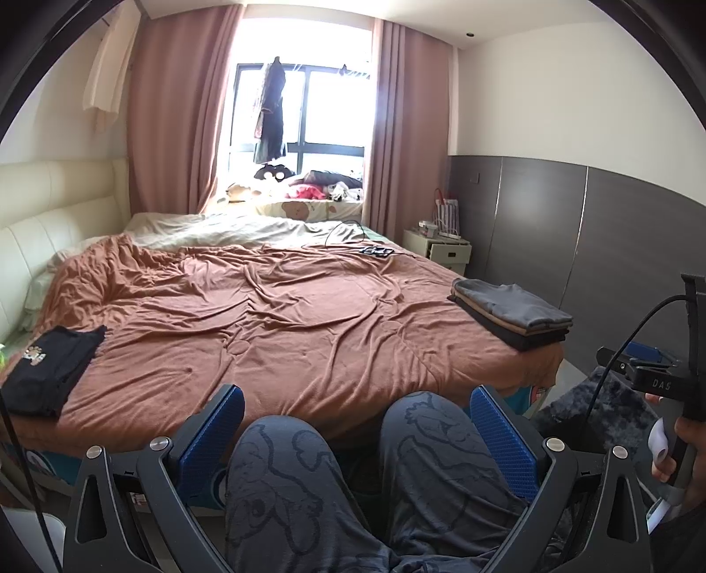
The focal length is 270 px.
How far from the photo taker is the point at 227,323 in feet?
2.126

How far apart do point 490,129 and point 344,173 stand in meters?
1.320

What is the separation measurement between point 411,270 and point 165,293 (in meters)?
0.936

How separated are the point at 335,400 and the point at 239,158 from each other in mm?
2568

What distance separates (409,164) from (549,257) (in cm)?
127.2

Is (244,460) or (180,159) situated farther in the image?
(180,159)

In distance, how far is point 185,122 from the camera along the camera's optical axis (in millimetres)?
1274

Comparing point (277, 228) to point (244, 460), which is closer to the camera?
point (244, 460)

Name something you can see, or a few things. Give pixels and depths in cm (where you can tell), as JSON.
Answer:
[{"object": "rumpled rust-orange cotton cover", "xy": [272, 316], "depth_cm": 68.4}, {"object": "loosely folded black printed T-shirt", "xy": [48, 366]}, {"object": "cable", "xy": [362, 228]}]

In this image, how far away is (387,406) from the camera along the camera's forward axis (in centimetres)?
45.4

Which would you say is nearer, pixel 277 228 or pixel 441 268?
pixel 441 268

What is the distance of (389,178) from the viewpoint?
1.954 m

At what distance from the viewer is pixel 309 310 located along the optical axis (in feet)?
2.431

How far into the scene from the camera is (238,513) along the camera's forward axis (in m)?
0.206

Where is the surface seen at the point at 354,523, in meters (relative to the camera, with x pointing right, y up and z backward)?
(-0.001, -0.231, -0.223)

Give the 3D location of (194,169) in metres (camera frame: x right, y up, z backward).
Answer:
(-1.084, 0.923, -1.442)

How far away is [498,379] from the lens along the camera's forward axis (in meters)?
0.554

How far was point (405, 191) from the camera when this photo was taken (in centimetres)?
203.9
